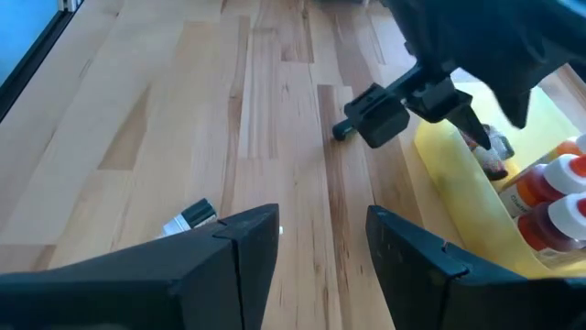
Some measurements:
Operator: Which way to the yellow tray near (491, 237) from the tool tip, left or right?
[1] right
[2] left
Robot: 1
Operator: fingertips to the white cap near (569, 219) under 100 mm?
[1] Yes
[2] No
Robot: 2
Operator: Project the fingertip-to-yellow tray near (491, 237) vector onto the approach axis: how long is it?
[1] 52 mm
[2] 200 mm
[3] 102 mm
Robot: 3
Operator: Figure out if the end effector must move up or down in its own image frame to point at the yellow tray near (491, 237).
[1] up
[2] down
Robot: 2
